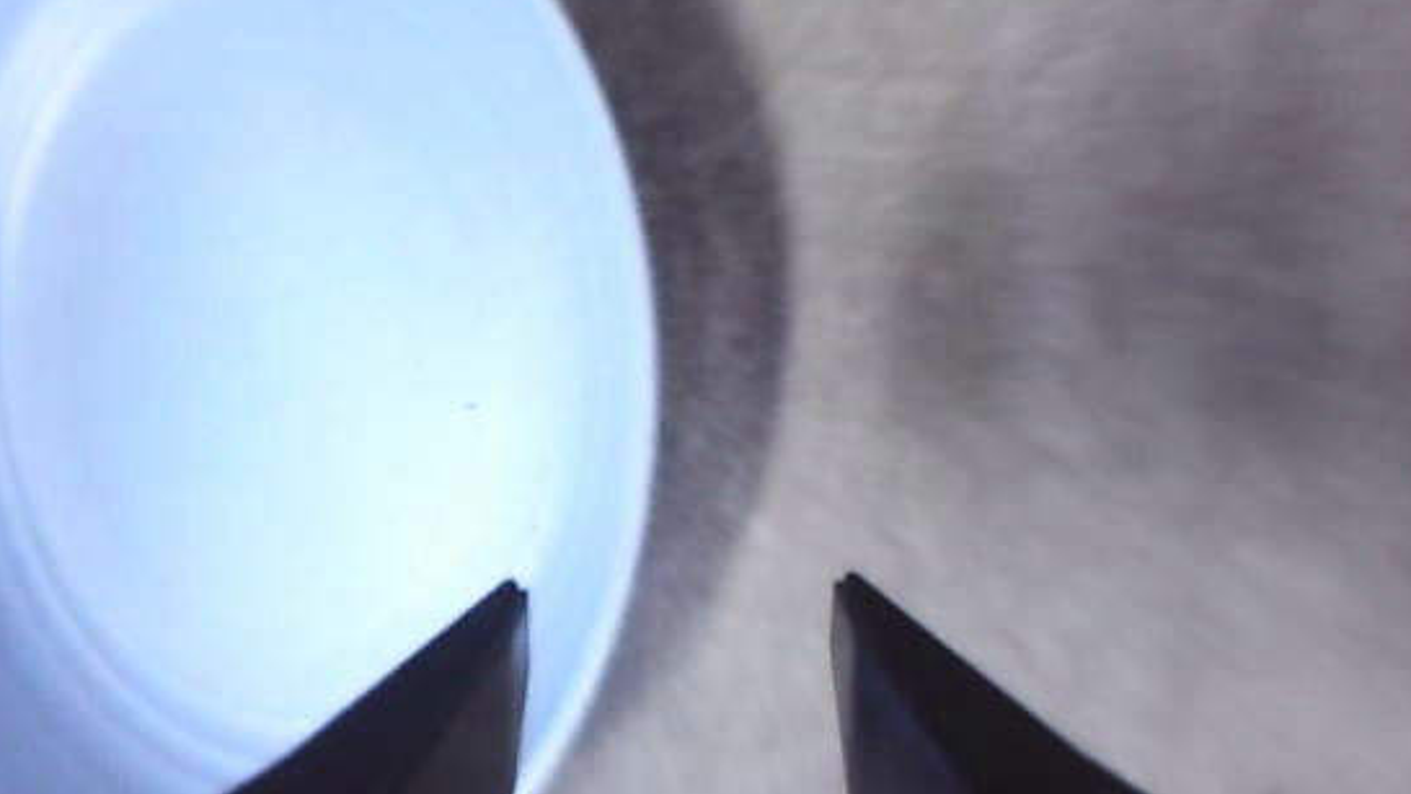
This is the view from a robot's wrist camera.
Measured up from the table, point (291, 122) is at 0mm.
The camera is 165mm above the table.
